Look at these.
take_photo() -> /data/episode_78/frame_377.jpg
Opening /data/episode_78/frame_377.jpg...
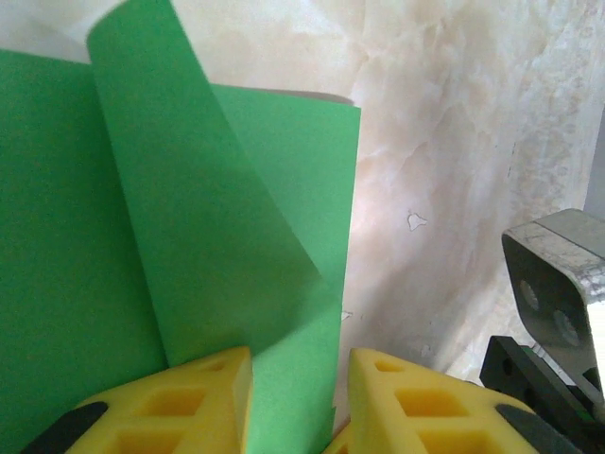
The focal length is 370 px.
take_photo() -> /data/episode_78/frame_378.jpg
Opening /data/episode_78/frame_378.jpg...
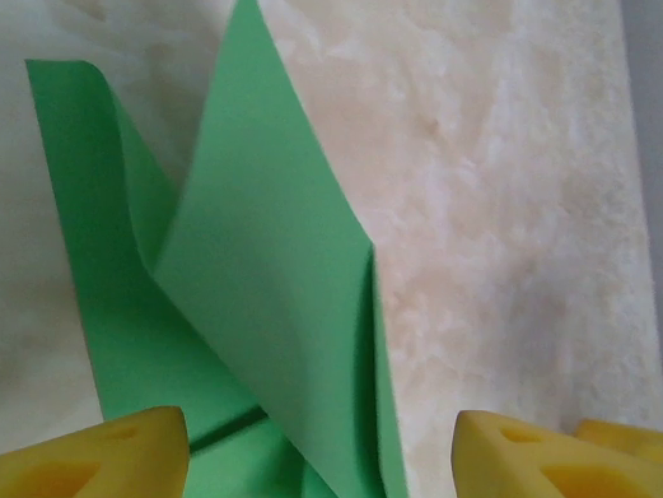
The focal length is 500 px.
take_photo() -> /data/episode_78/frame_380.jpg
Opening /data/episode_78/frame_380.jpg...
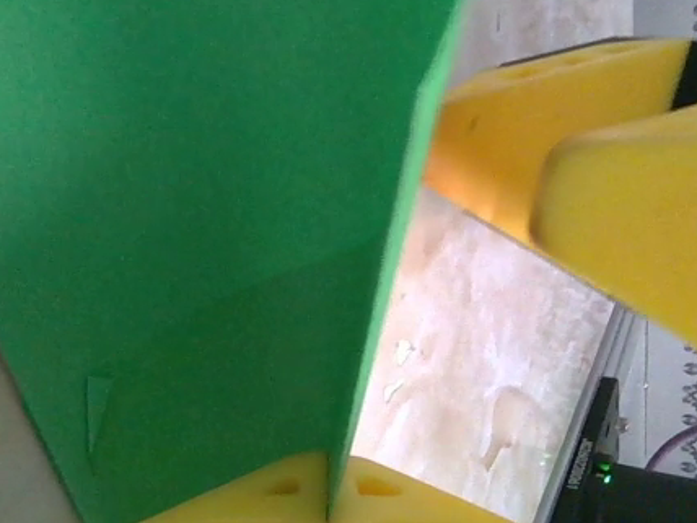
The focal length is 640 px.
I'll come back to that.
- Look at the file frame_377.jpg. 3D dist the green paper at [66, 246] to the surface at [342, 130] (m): 0.072
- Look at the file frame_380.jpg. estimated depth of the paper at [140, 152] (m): 0.086
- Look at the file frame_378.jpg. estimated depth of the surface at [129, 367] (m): 0.120
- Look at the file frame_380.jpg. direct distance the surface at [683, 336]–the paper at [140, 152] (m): 0.074
